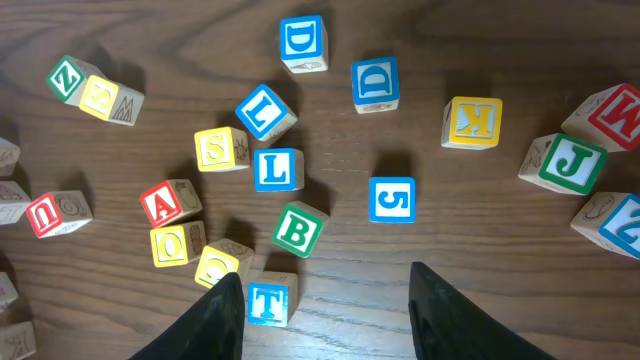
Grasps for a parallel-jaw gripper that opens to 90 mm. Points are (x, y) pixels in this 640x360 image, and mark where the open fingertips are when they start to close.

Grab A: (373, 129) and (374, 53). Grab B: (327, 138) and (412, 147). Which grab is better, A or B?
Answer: A

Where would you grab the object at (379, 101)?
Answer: [[341, 93], [410, 88]]

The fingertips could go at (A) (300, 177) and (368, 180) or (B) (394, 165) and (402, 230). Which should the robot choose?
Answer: B

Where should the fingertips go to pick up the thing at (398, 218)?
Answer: [[355, 198], [427, 198]]

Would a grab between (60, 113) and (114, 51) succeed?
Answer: Yes

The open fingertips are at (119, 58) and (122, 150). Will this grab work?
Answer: Yes

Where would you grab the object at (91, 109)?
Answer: [[91, 123], [117, 68]]

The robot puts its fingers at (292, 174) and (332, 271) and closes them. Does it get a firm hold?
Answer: No

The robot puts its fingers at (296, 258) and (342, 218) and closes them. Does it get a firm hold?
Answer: Yes

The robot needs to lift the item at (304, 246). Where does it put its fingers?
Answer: [[274, 210], [335, 242]]

